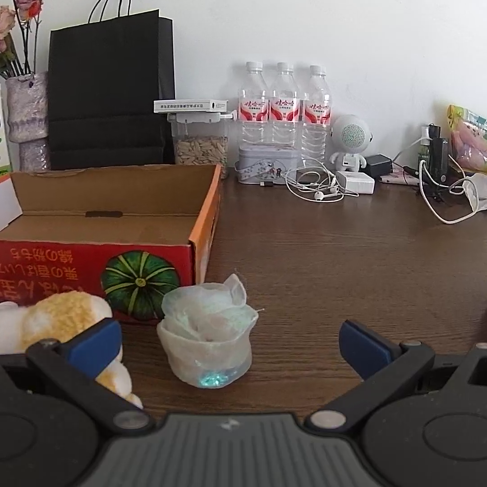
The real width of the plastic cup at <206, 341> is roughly 2.2 inches.
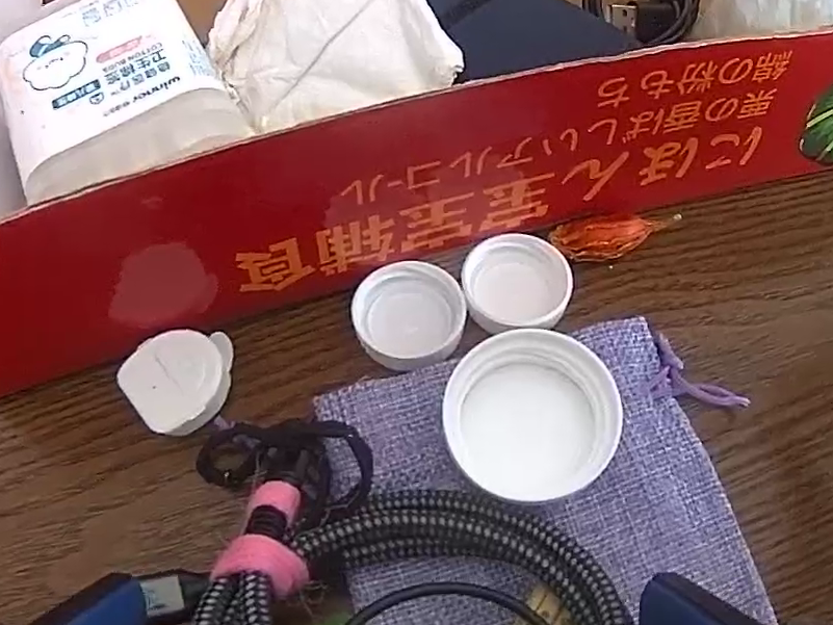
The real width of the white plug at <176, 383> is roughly 1.2 inches.
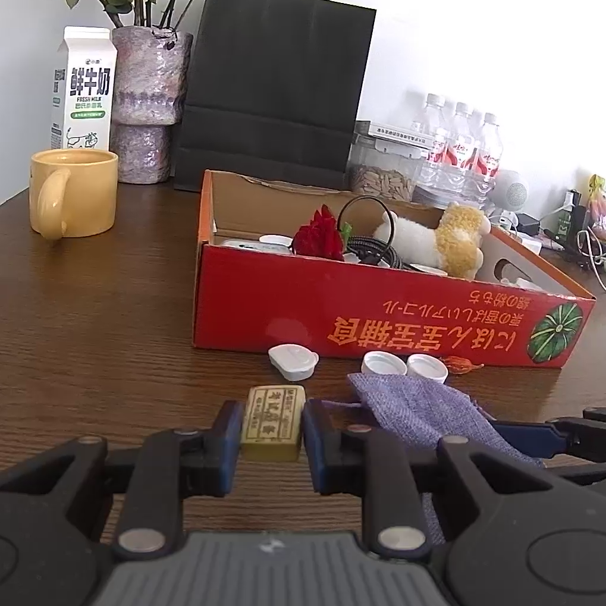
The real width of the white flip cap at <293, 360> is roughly 1.2 inches.
